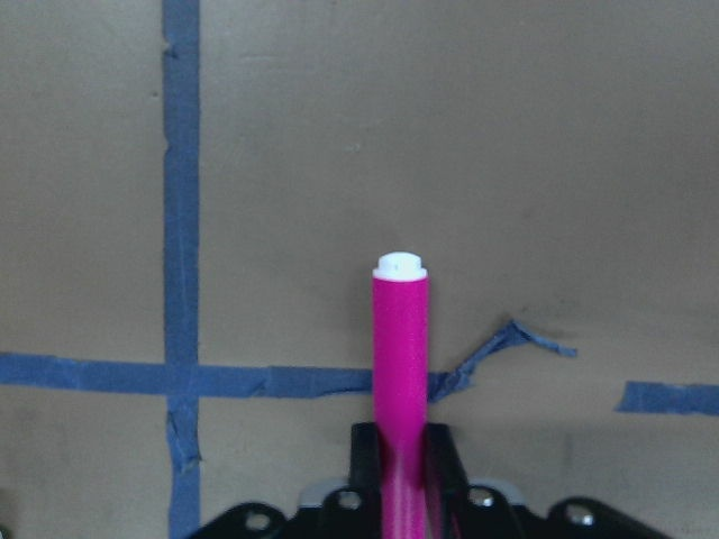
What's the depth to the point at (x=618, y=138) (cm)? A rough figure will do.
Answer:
About 15 cm.
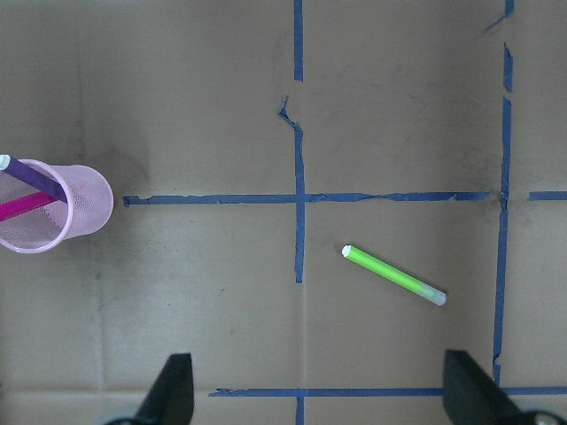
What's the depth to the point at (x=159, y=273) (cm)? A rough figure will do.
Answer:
About 49 cm.
